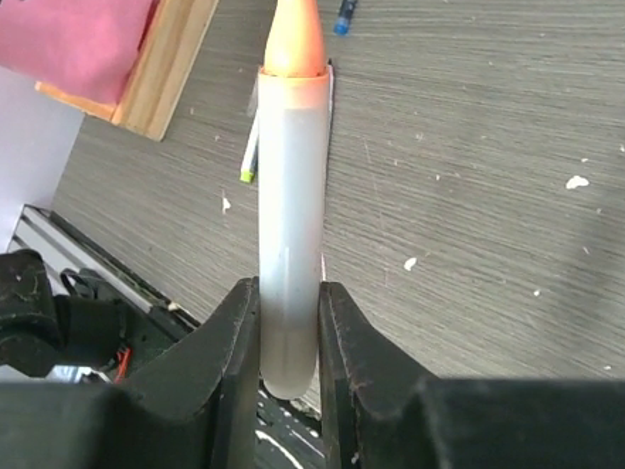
Is the surface at (x=272, y=223) at less than 2.6 inches from the camera?
No.
In this photo, does the surface at (x=567, y=289) lie less than 19 inches from the point the shot was taken from?
Yes.
From where this photo was taken, how far away is the surface at (x=520, y=40)?
Looks like 13.3 inches.
The surface at (x=584, y=149) and the surface at (x=166, y=269): which one is nearer to the camera?
The surface at (x=584, y=149) is nearer the lens.
Tell me how far into the scene the surface at (x=527, y=227) sits, measured from the camera.
It's about 12.2 inches away.
